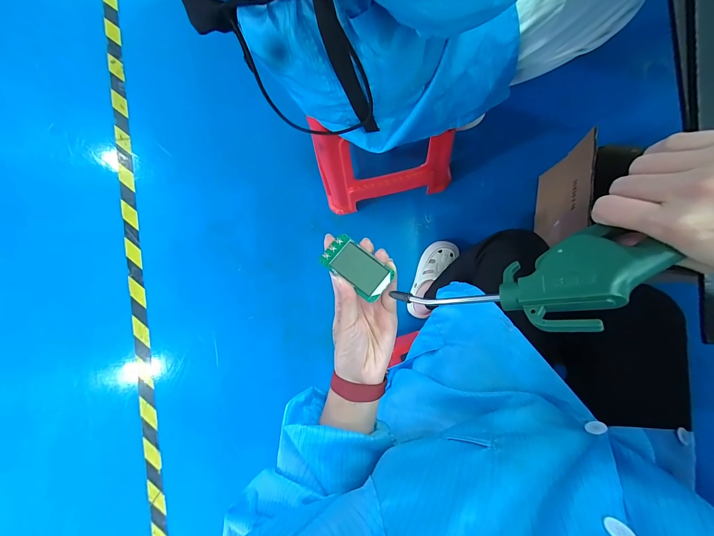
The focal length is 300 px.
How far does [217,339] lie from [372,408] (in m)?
0.895

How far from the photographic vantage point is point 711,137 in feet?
0.537

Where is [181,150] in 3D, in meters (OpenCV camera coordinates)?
(-0.623, -0.417, 1.068)

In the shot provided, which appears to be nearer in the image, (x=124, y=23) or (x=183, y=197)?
(x=183, y=197)

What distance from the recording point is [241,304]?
104.6cm

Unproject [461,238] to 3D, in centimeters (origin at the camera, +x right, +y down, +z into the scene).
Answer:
(36.0, -10.3, 103.8)

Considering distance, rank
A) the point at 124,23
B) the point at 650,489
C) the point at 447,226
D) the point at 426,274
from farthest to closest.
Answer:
1. the point at 124,23
2. the point at 447,226
3. the point at 426,274
4. the point at 650,489

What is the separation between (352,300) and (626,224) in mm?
212

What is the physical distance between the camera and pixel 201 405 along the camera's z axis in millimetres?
1068

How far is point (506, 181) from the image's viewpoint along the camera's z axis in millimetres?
967

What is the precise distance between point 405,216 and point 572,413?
0.758m

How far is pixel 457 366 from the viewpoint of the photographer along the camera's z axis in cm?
42.2

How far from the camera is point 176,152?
1.073 meters

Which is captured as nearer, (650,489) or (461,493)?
(461,493)

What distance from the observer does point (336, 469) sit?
28.0cm

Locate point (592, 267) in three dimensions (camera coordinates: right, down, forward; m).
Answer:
(0.147, 0.000, 0.187)

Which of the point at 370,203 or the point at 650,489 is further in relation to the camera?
the point at 370,203

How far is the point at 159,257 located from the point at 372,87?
40.47 inches

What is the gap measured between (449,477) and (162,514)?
4.339 ft

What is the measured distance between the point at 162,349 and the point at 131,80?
3.375ft

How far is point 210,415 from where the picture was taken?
3.496 ft

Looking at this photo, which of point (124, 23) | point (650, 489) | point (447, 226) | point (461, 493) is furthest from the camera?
point (124, 23)

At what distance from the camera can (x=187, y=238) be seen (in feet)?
3.529
